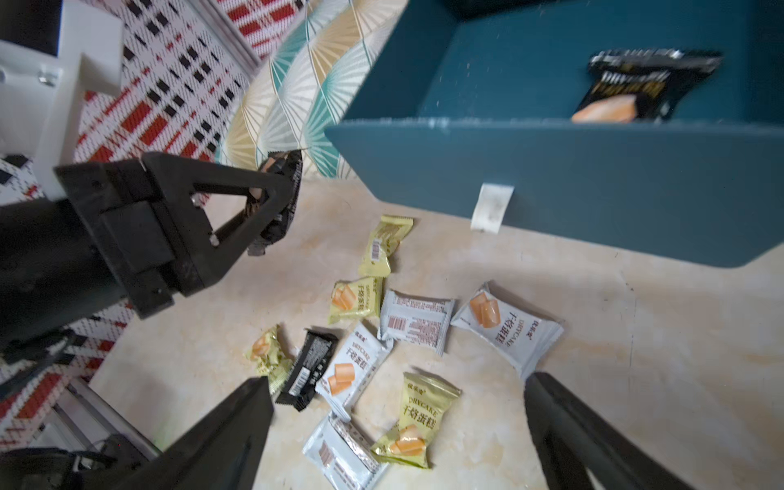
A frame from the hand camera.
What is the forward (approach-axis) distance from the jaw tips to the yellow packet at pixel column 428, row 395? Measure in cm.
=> Estimated 10.1 centimetres.
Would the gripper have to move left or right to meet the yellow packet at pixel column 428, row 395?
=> Right for the yellow packet at pixel column 428, row 395.
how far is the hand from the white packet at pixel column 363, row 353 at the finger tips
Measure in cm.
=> Close to 21.4 centimetres.
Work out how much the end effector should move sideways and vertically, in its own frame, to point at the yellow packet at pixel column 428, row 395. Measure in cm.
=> It's 3.0 centimetres right and 13.9 centimetres down in the gripper's frame.
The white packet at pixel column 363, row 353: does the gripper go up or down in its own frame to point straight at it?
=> For pointing at the white packet at pixel column 363, row 353, the required vertical shift in the end effector's frame is down.
